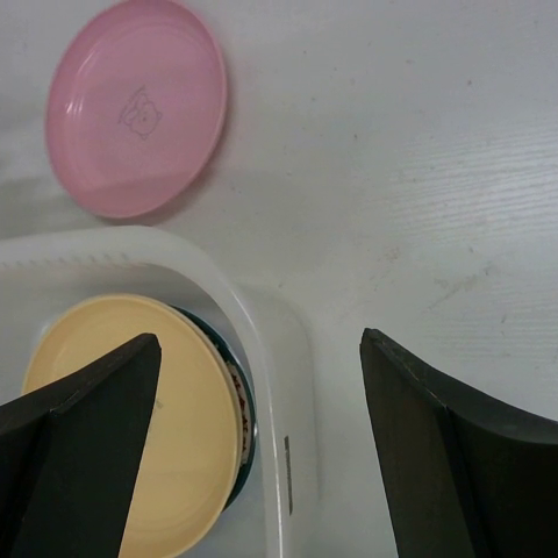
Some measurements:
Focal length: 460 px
[request] the yellow plate at <186, 436> less than 5.3 inches from the end effector fingertips
[reply] no
[request] to reach the pink plate at <134, 105> do the jaws go right?
[reply] no
[request] How far ahead, along the approach direction, is the pink plate at <134, 105> from the gripper fingers (inches)? Round it.
[reply] Depth-wise, along the approach, the pink plate at <134, 105> lies in front of the fingers by 13 inches.
